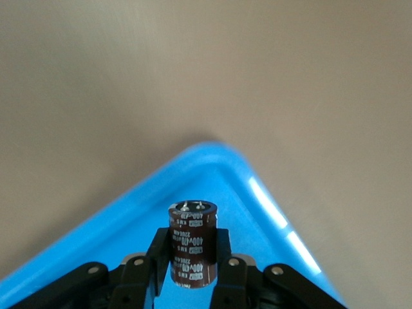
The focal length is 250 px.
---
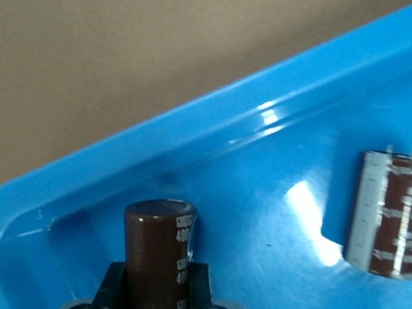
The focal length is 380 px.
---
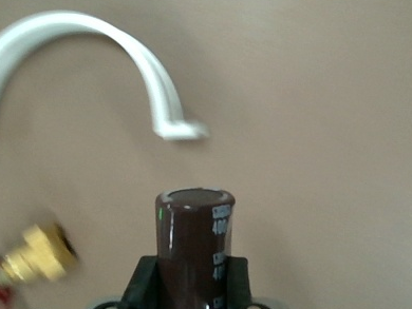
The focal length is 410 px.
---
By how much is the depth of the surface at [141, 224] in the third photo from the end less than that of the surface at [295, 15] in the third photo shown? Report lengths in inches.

1.7 inches

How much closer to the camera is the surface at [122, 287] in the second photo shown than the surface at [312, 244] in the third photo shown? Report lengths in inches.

5.4 inches

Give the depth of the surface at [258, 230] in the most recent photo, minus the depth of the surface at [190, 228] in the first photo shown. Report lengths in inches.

6.0 inches

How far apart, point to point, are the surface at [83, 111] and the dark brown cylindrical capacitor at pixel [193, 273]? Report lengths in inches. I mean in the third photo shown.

7.9 inches

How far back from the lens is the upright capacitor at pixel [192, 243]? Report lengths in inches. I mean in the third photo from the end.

5.4 inches

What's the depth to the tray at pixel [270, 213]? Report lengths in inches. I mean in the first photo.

8.1 inches

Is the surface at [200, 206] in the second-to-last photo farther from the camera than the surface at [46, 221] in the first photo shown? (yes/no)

No

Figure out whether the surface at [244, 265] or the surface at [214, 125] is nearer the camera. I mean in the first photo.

The surface at [244, 265]

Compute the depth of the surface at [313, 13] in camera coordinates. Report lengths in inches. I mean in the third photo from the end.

8.8 inches

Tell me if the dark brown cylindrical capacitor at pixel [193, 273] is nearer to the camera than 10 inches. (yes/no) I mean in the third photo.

Yes

